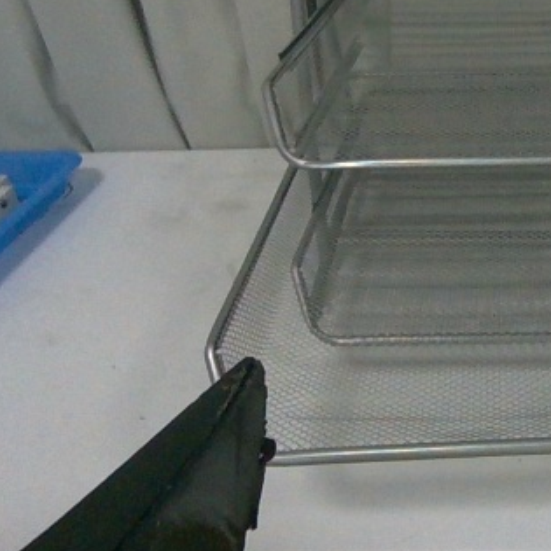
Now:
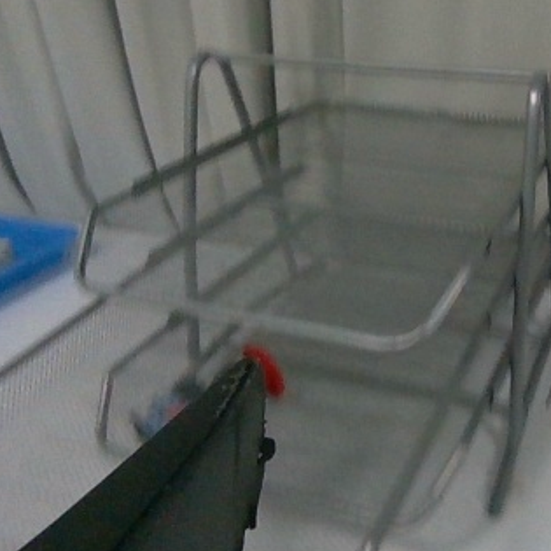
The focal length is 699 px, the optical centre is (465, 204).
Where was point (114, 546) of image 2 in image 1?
on the gripper
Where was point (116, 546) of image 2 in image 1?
on the gripper
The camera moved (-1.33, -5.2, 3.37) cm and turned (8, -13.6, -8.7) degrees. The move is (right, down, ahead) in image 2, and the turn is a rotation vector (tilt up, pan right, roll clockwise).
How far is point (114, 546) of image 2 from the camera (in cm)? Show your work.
In image 1: it moves with the camera, so can't triangulate
Estimated depth ≈ 6.6 cm
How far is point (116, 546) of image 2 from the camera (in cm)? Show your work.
In image 1: it moves with the camera, so can't triangulate
Estimated depth ≈ 6.6 cm
